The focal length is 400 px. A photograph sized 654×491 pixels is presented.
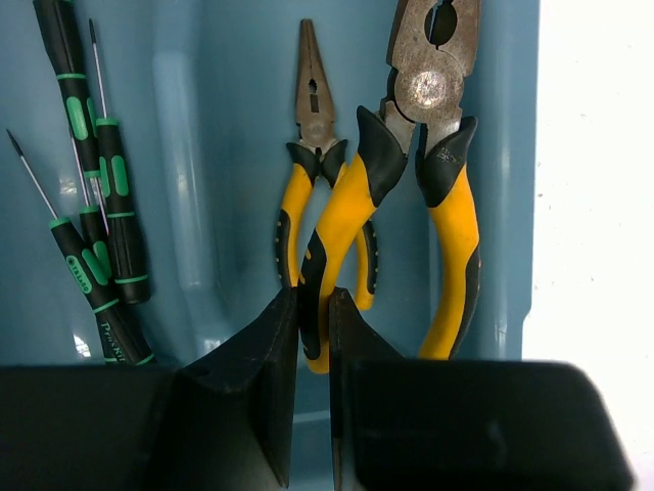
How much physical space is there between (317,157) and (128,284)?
0.390ft

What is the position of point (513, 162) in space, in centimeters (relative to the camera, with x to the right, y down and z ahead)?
(6.9, -3.3, 14.8)

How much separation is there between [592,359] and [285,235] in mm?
233

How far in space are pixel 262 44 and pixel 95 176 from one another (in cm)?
10.7

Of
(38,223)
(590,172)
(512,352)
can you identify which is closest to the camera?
(512,352)

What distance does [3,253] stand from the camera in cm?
19.5

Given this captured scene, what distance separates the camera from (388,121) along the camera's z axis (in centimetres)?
10.4

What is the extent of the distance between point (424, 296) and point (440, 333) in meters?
0.083

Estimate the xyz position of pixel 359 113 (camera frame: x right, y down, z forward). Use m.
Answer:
(0.008, -0.037, 0.107)

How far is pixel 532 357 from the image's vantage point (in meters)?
0.271

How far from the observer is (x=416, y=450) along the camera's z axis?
0.030 m

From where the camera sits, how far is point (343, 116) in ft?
0.691

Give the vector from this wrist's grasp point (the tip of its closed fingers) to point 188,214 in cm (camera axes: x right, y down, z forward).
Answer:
(-4.7, -3.0, 0.0)

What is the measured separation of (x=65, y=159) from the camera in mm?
199

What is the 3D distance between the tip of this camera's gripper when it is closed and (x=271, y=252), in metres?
0.075

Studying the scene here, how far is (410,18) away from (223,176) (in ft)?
0.380

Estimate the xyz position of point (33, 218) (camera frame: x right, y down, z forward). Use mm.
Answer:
(-150, -16, 200)

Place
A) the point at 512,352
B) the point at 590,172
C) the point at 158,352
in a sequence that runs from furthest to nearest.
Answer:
the point at 590,172 > the point at 158,352 > the point at 512,352

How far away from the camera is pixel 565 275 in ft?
0.861

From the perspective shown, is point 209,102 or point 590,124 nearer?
point 209,102

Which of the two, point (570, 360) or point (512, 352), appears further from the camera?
point (570, 360)

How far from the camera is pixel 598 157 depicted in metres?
0.250

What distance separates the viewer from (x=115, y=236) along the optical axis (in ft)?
0.664

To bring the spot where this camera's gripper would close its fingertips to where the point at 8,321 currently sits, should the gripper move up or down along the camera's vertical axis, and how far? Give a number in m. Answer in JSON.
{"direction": "down", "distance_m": 0.019}

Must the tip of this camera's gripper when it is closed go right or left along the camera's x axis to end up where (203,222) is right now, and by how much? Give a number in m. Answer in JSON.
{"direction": "left", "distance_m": 0.043}

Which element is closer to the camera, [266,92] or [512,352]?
[512,352]
